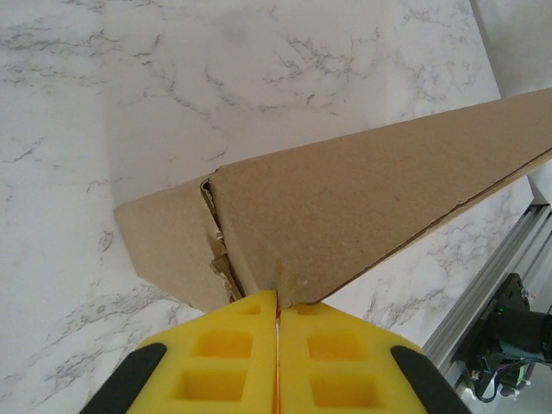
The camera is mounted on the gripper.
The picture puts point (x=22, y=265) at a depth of 19.9 centimeters.
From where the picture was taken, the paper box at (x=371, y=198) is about 11.0 centimeters away.
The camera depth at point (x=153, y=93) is 25.1 centimeters.
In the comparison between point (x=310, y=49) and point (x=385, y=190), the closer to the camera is point (x=385, y=190).
